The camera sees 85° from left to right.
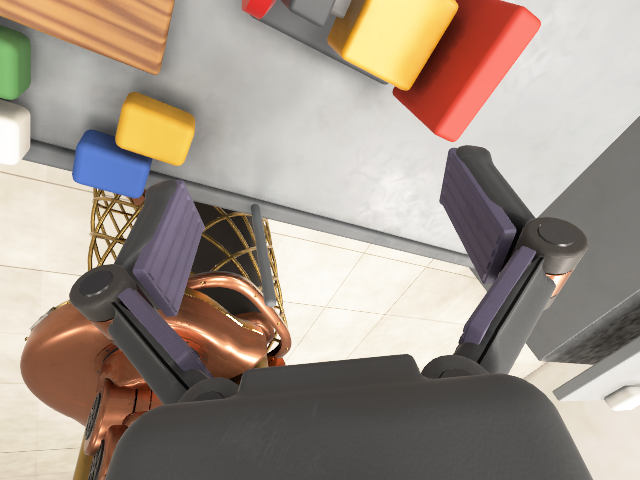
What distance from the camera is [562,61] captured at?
0.524 m

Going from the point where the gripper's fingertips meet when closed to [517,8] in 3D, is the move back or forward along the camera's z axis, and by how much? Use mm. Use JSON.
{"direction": "forward", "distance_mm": 128}

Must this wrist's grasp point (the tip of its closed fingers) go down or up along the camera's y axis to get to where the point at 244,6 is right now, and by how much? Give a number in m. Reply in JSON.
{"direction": "up", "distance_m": 0.166}

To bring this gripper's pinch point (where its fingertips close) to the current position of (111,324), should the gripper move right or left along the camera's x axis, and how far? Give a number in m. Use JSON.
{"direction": "left", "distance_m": 0.055}

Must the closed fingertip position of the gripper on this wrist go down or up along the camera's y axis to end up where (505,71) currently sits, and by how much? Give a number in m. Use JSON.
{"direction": "up", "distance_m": 0.121}

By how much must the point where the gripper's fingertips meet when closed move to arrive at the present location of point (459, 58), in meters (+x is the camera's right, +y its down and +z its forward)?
(0.124, -0.140, 0.171)

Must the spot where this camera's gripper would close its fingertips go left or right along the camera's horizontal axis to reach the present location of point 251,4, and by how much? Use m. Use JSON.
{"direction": "left", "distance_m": 0.051}

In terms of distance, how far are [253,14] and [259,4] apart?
0.018 m

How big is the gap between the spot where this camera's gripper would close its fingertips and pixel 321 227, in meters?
0.485

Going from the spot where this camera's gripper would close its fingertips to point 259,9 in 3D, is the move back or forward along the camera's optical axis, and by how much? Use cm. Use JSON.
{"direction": "forward", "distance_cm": 13.1}

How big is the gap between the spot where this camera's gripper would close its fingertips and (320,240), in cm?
173.2

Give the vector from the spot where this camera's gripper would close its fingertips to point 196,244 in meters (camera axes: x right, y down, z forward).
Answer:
(-0.046, 0.022, -0.002)

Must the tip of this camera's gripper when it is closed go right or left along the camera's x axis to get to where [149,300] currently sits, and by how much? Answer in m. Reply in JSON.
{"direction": "left", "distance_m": 0.054}

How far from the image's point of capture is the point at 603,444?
3361 mm

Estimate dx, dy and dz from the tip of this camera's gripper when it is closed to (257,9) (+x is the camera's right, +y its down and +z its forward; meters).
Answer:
(-0.047, -0.157, 0.132)

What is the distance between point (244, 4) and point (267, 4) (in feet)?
0.104

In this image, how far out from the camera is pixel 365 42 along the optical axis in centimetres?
29.7

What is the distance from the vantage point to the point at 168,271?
0.109 meters

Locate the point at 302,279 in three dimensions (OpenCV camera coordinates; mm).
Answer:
(-103, 232, 2042)
